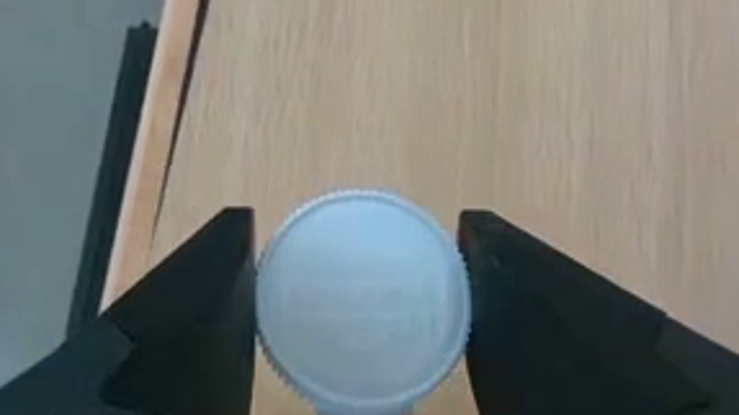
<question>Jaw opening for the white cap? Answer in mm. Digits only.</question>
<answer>25</answer>
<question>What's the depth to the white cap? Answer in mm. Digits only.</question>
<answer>98</answer>
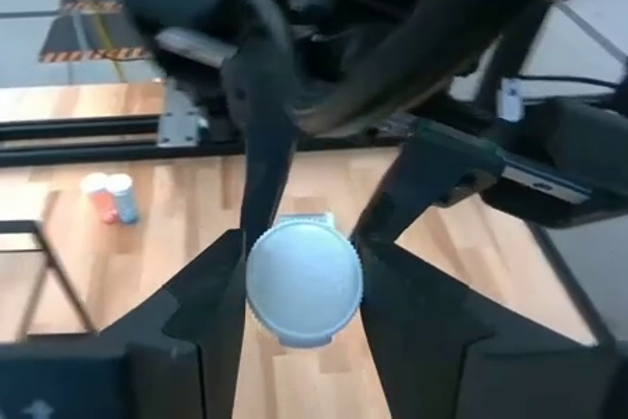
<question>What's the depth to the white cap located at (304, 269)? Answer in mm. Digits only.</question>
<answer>97</answer>
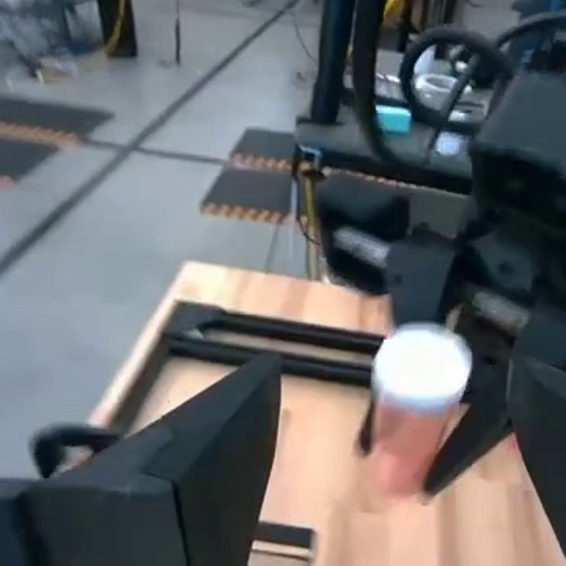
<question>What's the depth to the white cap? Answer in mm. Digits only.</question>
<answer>142</answer>
